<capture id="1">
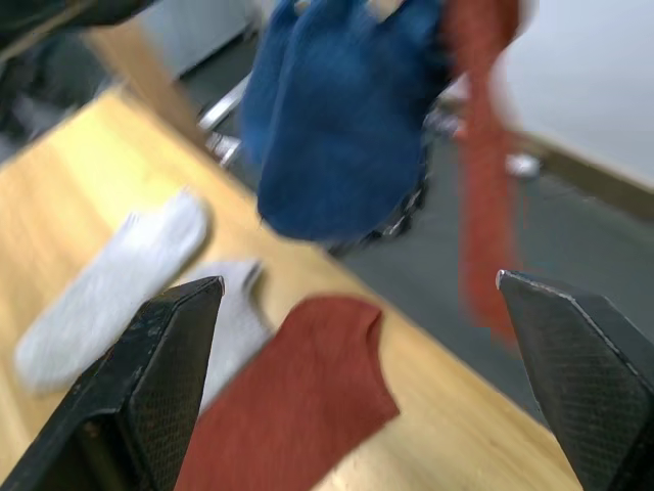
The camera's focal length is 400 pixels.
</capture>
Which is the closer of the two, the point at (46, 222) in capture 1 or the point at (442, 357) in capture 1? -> The point at (442, 357) in capture 1
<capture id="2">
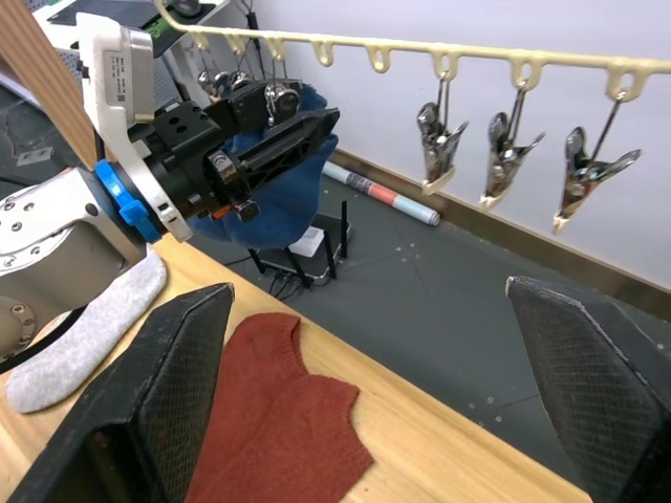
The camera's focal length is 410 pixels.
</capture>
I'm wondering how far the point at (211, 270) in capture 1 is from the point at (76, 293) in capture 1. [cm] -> 11.6 cm
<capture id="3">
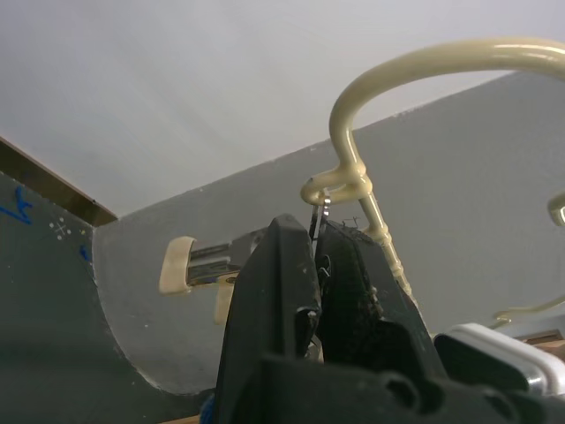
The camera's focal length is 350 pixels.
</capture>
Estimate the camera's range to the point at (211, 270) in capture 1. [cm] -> 31.0 cm
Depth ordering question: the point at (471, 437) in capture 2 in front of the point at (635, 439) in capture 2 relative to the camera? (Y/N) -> N
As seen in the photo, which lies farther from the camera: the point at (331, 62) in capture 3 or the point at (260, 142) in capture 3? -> The point at (260, 142) in capture 3
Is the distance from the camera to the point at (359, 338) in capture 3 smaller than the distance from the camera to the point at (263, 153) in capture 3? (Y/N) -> Y
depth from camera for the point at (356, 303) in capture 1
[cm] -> 27.2 cm
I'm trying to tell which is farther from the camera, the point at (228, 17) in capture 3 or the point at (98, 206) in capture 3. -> The point at (98, 206) in capture 3
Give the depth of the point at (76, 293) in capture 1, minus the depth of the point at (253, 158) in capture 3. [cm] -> -47.9 cm
